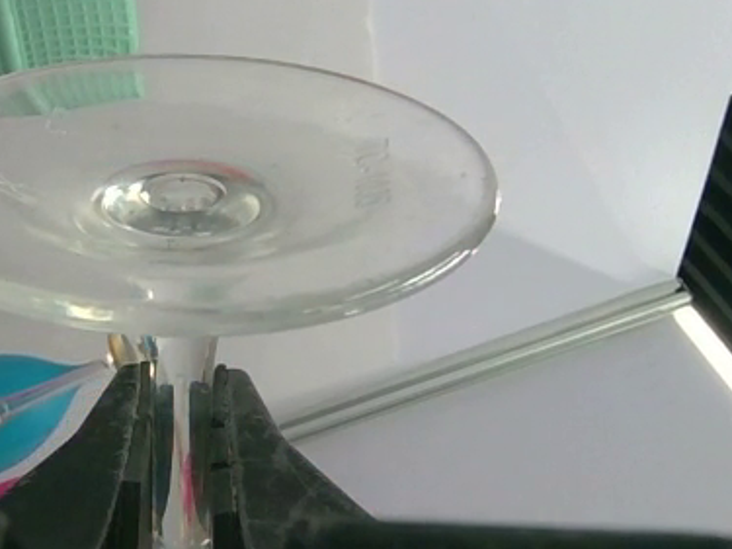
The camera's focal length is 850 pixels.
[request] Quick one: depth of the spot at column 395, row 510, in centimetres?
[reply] 97.9
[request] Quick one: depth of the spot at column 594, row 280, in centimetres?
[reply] 108.1
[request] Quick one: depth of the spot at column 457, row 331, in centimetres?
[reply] 104.9
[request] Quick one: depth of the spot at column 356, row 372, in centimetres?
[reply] 103.1
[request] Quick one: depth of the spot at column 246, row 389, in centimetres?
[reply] 13.2
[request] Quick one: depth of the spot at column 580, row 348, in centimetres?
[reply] 111.3
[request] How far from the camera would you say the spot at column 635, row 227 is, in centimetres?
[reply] 103.5
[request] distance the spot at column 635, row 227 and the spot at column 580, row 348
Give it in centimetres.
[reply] 16.9
